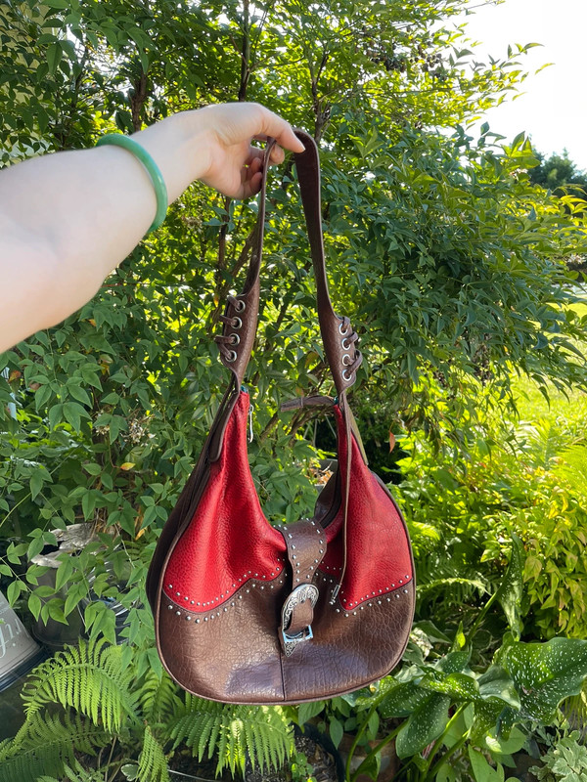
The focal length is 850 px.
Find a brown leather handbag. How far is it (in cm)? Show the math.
Location: (295, 569)
Endpoints: (276, 702), (299, 131)
Size in pixels = √((299 - 276)² + (702 - 131)²) = 571 px
True size ≈ 66.5 cm
Depth = focal length · true size / size in pixels = 850 · 66.5 / 571 = 99.0 cm
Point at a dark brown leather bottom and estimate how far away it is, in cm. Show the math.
Location: (258, 651)
Endpoints: (162, 653), (407, 637)
Size in pixels = √((407 - 162)² + (653 - 637)²) = 246 px
True size ≈ 28.6 cm
Depth = focal length · true size / size in pixels = 850 · 28.6 / 246 = 98.8 cm
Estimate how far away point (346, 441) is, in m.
0.981
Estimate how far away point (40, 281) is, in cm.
65.6
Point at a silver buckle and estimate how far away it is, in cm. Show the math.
Location: (288, 612)
Endpoints: (287, 656), (305, 584)
Size in pixels = √((305 - 287)² + (656 - 584)²) = 74 px
True size ≈ 8.8 cm
Depth = focal length · true size / size in pixels = 850 · 8.8 / 74 = 101.1 cm
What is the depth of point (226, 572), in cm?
97.6
